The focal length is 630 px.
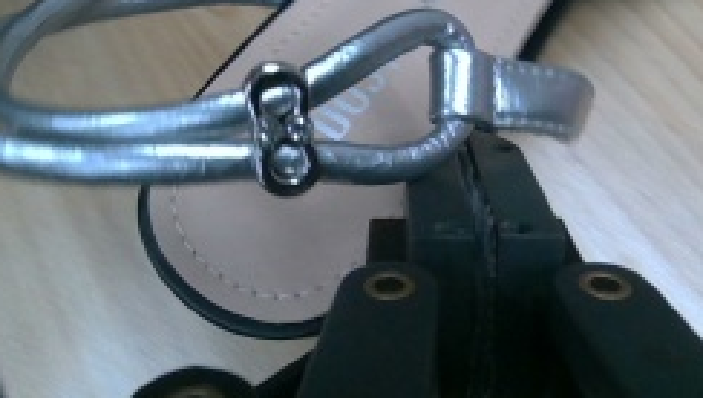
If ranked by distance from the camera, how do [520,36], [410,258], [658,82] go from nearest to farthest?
[410,258]
[520,36]
[658,82]

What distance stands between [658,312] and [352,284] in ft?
0.109

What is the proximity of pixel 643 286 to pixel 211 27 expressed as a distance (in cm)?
14.9

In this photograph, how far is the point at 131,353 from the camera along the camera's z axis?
0.540 ft

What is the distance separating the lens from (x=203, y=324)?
0.534 ft

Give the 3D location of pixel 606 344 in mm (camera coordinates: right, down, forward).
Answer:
(25, 14, 60)

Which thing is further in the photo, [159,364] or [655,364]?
[159,364]

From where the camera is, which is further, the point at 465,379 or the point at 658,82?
the point at 658,82

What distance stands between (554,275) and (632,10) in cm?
11.8

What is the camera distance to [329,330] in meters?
0.065

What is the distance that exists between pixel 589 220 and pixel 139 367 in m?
0.116

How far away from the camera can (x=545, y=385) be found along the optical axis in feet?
0.253

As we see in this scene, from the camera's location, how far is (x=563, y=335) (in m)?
0.067

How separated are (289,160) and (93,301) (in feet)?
0.362

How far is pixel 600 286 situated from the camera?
71 millimetres

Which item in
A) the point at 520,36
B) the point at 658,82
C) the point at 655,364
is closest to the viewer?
the point at 655,364

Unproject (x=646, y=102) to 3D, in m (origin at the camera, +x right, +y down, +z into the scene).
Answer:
(0.076, -0.025, 0.153)

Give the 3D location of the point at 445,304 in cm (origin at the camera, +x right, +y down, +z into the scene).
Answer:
(1.2, 1.3, 7.9)

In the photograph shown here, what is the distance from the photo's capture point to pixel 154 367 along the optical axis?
0.163 meters

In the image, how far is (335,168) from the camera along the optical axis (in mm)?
85

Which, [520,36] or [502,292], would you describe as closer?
[502,292]

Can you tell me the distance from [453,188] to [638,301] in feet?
0.099

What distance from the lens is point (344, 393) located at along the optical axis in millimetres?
57
